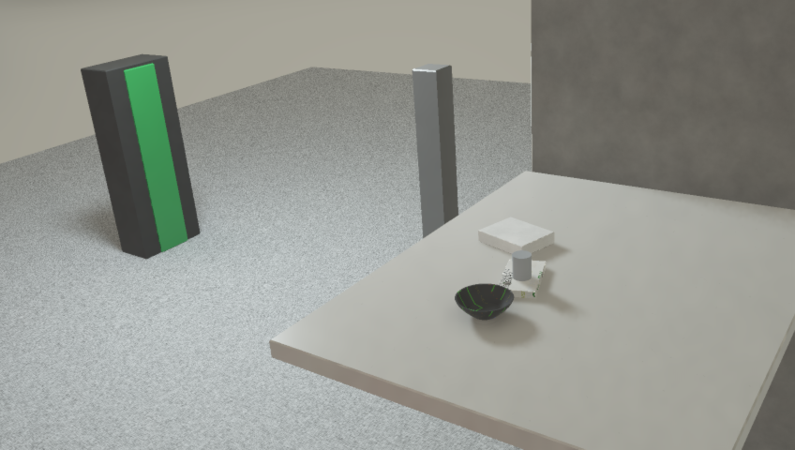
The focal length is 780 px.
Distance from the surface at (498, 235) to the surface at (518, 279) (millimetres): 149
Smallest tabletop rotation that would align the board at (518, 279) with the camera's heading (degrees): 20
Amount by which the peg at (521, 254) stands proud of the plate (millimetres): 37
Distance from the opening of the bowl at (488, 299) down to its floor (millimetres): 21
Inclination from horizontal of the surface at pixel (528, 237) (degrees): 1
